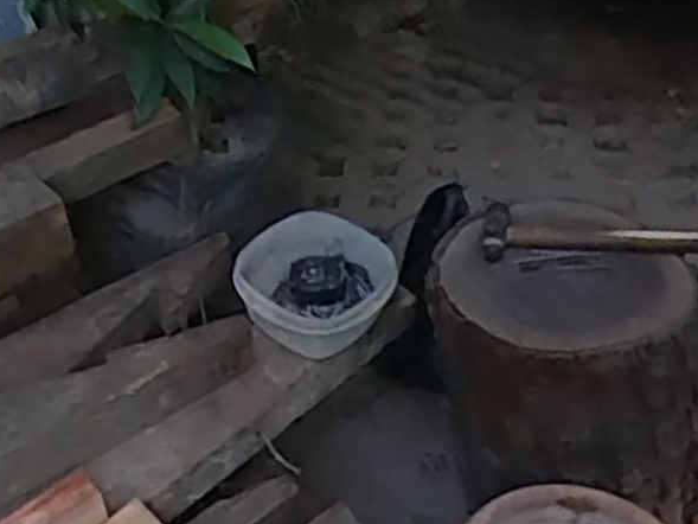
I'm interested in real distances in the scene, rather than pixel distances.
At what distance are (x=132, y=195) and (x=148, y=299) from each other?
184 millimetres

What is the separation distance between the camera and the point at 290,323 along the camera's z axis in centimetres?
103.0

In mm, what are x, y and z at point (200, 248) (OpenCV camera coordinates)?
(-198, -18, 1261)

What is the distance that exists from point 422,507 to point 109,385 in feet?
1.518

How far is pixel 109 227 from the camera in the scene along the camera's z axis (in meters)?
1.308

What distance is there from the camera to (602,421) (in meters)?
0.949

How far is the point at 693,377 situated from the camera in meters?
0.989

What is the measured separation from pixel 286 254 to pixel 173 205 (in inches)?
12.13

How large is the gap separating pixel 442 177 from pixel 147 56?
757 millimetres

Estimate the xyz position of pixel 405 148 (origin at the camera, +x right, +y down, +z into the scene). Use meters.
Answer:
(0.111, -0.222, 1.869)

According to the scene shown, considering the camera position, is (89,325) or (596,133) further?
(596,133)

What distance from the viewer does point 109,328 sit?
1193 mm

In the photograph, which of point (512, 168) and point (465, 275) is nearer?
point (465, 275)

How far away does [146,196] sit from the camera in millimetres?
1329

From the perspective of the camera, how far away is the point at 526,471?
1.027 meters

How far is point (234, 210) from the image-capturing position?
1473 millimetres

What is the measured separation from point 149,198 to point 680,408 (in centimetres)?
75.1

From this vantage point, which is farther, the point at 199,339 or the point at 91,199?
the point at 91,199

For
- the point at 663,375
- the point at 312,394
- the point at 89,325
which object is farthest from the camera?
the point at 89,325

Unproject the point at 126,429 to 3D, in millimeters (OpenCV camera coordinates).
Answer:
(-233, 176, 982)

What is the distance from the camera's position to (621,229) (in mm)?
1036

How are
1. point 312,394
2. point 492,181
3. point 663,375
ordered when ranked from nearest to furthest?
1. point 663,375
2. point 312,394
3. point 492,181

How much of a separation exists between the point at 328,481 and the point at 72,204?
504 mm
